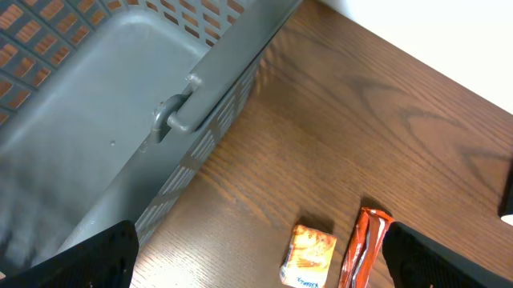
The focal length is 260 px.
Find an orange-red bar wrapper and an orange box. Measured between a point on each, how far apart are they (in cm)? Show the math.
Orange-red bar wrapper: pixel (374, 221), depth ≈ 35.0 cm
Orange box: pixel (305, 267), depth ≈ 32.2 cm
Offset in the image plane ≈ 11.0 cm
Depth offset = 35.0 - 32.2 = 2.8 cm
Distance = sqrt(offset in the image plane^2 + depth offset^2) = sqrt(11.0^2 + 2.8^2) = 11.4 cm
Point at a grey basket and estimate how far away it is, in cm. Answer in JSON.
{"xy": [123, 96], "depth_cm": 37.6}
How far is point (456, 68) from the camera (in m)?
0.400
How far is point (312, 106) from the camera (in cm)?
39.8
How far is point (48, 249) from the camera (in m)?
0.329
